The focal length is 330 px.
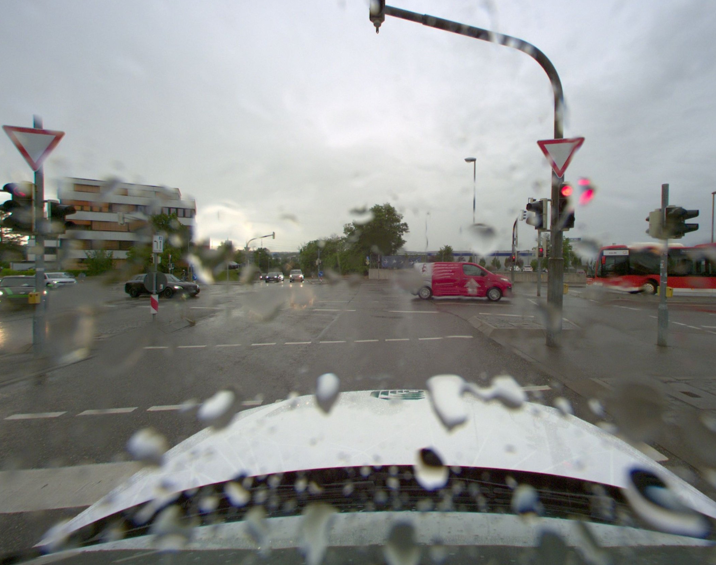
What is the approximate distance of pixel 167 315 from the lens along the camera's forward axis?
9709 mm

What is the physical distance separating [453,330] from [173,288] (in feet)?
25.3

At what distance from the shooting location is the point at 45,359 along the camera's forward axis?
6.50 m

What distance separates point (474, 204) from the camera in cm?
1895

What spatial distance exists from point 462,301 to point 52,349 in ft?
44.6

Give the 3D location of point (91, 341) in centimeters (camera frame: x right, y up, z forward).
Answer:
(-532, -115, 733)

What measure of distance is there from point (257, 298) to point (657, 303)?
60.1 ft

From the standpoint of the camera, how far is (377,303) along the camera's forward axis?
1469 centimetres

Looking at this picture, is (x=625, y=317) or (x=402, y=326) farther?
(x=625, y=317)

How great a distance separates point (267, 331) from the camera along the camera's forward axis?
8.49 m

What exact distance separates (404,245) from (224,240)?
1030 inches

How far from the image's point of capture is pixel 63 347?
721 centimetres

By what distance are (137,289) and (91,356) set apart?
3.24 m

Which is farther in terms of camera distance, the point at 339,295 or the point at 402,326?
the point at 339,295

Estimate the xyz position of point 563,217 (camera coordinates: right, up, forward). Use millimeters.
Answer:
(3827, 1185, 5667)

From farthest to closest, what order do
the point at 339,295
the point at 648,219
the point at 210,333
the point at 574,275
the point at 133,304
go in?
1. the point at 574,275
2. the point at 339,295
3. the point at 133,304
4. the point at 210,333
5. the point at 648,219

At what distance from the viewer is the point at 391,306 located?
1309 cm

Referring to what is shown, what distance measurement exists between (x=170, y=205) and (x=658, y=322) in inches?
2865

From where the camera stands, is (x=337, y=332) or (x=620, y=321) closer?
(x=337, y=332)

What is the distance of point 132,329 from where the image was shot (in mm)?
9053

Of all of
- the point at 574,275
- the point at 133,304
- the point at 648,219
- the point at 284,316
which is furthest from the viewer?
the point at 574,275

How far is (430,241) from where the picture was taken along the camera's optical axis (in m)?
38.4

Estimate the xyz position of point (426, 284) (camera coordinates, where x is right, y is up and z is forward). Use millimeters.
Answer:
(3421, -73, 15884)
